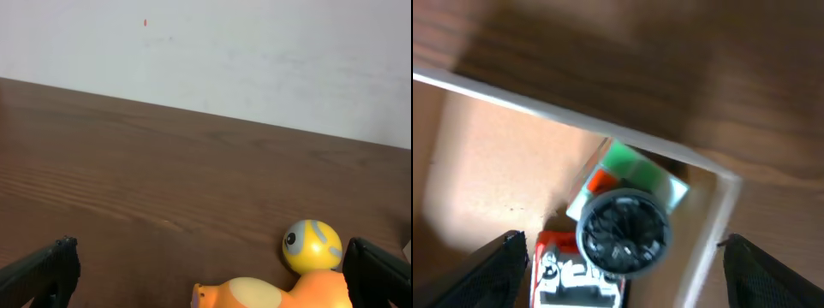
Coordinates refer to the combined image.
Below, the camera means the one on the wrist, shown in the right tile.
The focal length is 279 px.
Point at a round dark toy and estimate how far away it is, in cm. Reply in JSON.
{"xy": [623, 233], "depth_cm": 14.9}
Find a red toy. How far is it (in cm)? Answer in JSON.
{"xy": [574, 276], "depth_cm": 17.9}
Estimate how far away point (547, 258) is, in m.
0.179
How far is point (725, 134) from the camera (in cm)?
23.3
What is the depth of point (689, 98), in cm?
22.6
